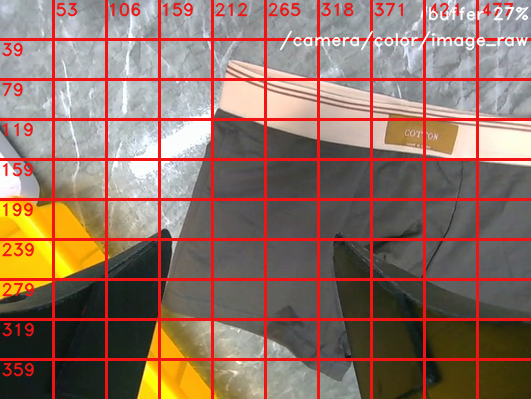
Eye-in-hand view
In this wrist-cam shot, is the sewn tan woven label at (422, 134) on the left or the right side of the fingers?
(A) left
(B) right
B
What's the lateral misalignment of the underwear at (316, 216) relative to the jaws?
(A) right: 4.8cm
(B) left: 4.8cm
A
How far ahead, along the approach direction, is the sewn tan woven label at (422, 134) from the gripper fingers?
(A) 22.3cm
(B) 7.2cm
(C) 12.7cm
C
